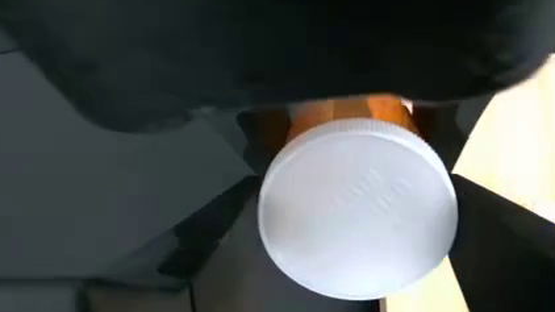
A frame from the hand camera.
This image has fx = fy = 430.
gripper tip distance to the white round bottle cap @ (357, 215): 1.6 centimeters
